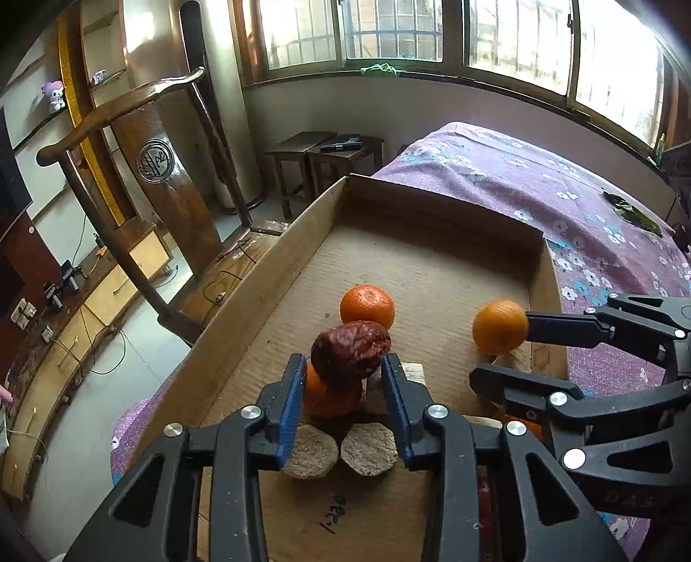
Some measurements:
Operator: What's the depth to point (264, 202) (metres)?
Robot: Close to 1.827 m.
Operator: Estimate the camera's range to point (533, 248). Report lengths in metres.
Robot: 0.201 m.
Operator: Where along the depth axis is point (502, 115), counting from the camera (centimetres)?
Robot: About 86.9 cm.
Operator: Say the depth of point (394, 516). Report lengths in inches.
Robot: Roughly 3.9 in from the viewpoint.
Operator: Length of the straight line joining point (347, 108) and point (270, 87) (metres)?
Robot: It comes to 0.576 m.
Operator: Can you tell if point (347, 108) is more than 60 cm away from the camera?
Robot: Yes
